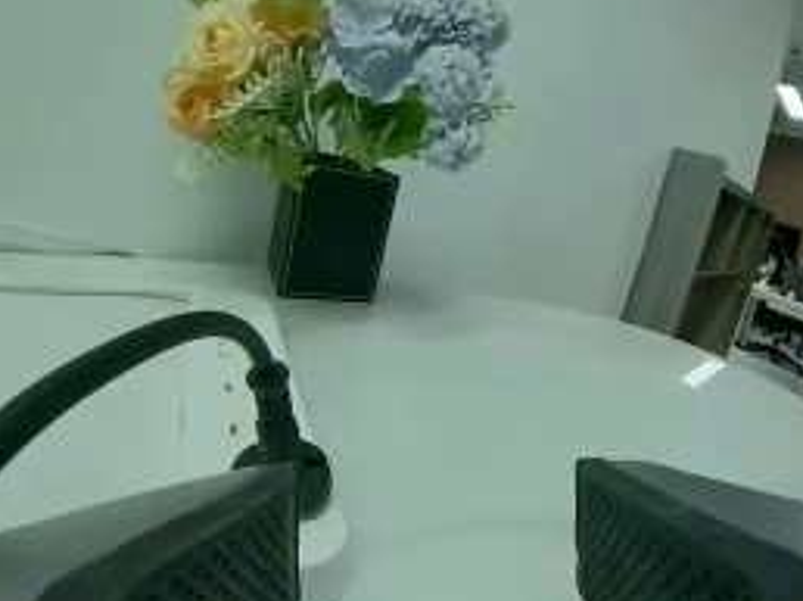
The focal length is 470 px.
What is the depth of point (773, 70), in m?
1.570
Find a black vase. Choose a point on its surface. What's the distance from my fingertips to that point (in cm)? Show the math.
Where the fingertips would meet: at (472, 461), depth ≈ 11.0 cm
Black vase: at (328, 244), depth ≈ 40.1 cm
Ahead = object depth - fingertip depth = 40.1 - 11.0 = 29.1 cm
Right of the fingertips ≈ -10.5 cm
Down from the fingertips ≈ -5.4 cm
Total distance = sqrt(ahead^2 + right^2 + down^2) = sqrt(29.1^2 + (-10.5)^2 + (-5.4)^2) = 31.4 cm
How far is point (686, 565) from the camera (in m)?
0.056
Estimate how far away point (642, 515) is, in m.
0.066
